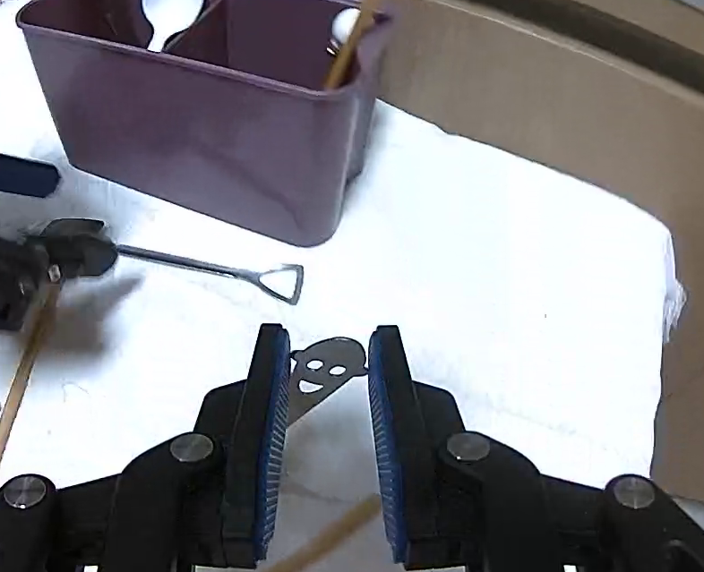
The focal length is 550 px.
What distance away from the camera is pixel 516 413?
9.81 inches

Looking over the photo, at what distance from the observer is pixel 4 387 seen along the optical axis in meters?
0.23

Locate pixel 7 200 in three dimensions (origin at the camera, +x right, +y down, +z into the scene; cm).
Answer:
(-20.7, -4.5, 28.3)

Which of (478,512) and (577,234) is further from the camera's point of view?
(577,234)

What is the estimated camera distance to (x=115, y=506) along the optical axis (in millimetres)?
66

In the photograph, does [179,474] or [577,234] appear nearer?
[179,474]

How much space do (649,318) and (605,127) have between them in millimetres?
116

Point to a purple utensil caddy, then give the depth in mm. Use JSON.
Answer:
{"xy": [208, 120], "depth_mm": 234}

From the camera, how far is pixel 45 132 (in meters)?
0.32

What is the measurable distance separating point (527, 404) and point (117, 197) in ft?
0.81

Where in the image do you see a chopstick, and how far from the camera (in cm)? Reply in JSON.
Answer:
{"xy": [15, 397], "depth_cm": 22.4}

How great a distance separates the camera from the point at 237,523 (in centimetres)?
7.0

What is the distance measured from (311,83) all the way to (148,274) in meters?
0.13

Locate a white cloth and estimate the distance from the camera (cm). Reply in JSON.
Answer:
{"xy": [494, 272], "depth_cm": 29.2}

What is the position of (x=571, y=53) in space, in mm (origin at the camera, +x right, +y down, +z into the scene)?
(125, -126, 271)

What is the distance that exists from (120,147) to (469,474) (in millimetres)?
261

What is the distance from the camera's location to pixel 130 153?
0.27m

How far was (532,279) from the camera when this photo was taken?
291 mm

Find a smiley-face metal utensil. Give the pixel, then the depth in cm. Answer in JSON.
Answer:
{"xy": [324, 366], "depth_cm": 13.8}

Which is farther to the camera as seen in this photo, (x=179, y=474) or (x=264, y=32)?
(x=264, y=32)

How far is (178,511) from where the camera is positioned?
68mm
